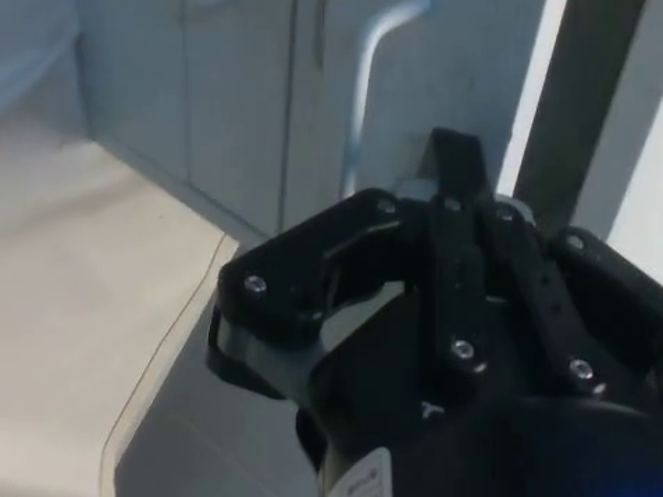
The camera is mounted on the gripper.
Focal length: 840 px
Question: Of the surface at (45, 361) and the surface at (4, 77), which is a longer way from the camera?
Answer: The surface at (45, 361) is the farther one.

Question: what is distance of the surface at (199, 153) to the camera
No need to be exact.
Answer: The camera is 480 mm from the surface at (199, 153).

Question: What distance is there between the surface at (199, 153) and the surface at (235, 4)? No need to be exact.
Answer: Somewhere around 103 mm.

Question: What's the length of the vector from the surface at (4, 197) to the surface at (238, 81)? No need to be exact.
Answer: Around 196 mm, point to point.

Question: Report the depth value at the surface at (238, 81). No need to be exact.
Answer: I'd estimate 424 mm.

